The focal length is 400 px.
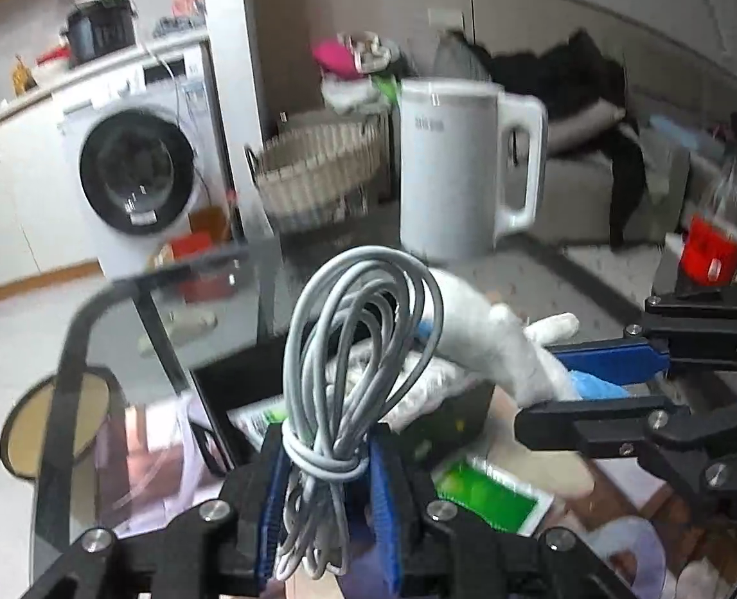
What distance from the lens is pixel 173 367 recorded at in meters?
0.38

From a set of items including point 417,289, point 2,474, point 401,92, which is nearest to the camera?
point 417,289

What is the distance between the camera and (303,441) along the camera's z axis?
0.329 feet

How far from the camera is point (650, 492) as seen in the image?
8.71 inches

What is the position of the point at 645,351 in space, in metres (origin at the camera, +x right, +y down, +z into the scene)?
(0.112, 0.018, 0.130)

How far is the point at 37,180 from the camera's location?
3.727 feet

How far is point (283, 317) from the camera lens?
17.96 inches

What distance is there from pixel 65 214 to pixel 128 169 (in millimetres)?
402

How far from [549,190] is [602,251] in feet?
1.35

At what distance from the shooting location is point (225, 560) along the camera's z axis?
0.06m

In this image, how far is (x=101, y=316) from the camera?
474 mm

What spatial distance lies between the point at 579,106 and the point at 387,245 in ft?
3.87

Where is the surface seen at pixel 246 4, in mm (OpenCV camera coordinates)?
(-386, -1044, 1046)

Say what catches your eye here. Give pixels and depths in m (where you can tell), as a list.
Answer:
- washing machine (133, 176): 1.212 m
- plush toy (493, 330): 0.123 m
- white kettle (467, 169): 0.440 m
- wicker basket (319, 176): 1.109 m
- green-white sachet (493, 497): 0.235 m
- coiled grey cable (355, 356)

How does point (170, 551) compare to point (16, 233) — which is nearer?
point (170, 551)

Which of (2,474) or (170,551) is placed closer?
(170,551)

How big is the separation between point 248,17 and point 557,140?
46.71 inches

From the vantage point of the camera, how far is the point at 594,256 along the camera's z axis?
1.44 m
